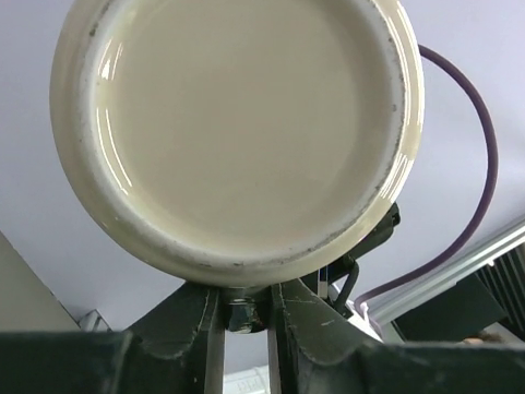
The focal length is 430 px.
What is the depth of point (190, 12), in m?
0.090
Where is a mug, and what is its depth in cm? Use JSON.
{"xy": [236, 92], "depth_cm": 9.3}
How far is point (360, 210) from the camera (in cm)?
9.6
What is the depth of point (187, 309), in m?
0.091
